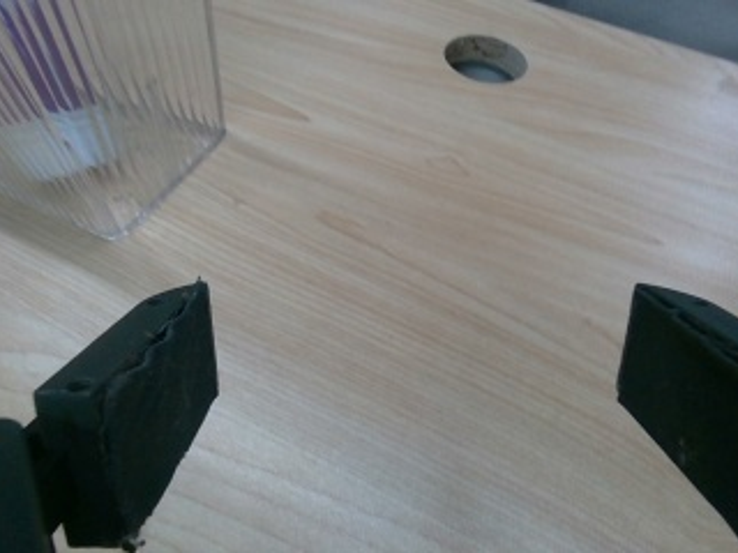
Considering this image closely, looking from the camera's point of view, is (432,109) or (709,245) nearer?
(709,245)

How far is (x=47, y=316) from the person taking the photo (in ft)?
0.595

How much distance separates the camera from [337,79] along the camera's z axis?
27.3 centimetres

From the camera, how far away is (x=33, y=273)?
7.53 inches

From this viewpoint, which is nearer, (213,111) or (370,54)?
(213,111)

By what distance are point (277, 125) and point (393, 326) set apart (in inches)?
4.86

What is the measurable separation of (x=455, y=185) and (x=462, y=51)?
12.5cm

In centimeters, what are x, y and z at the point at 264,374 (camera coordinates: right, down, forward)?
(-3.6, 3.4, 17.5)

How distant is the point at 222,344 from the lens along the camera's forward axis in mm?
180

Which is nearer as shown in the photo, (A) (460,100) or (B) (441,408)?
(B) (441,408)

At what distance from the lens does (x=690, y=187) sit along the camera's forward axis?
24.5 centimetres

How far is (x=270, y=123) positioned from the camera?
0.817 ft

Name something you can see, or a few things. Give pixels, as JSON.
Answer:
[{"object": "clear ribbed container", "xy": [61, 104]}]

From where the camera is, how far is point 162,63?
0.180 m

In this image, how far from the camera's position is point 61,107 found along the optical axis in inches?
5.89

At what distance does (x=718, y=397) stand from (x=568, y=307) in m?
0.131

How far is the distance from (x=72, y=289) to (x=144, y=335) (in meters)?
0.137

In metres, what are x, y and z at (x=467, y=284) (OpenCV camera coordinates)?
(0.040, 0.003, 0.203)
